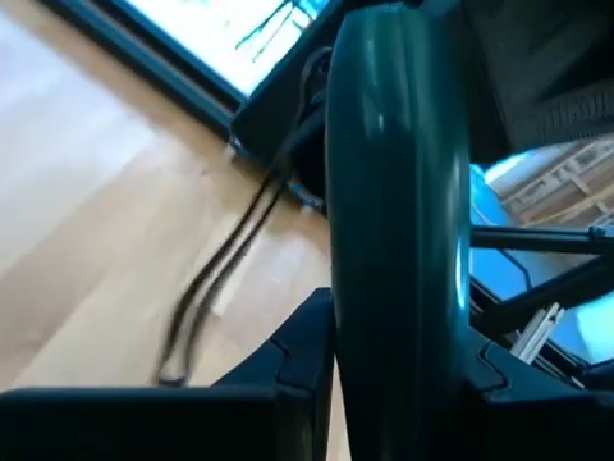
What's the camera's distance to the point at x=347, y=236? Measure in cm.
About 6.3 cm.
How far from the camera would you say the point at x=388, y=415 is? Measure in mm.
It's about 63 mm away.
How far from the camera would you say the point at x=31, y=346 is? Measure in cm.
Its depth is about 26.1 cm.
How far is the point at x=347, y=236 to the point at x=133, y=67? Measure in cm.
I get 45.2 cm.
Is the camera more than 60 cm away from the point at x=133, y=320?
no
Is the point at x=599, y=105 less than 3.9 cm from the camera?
no
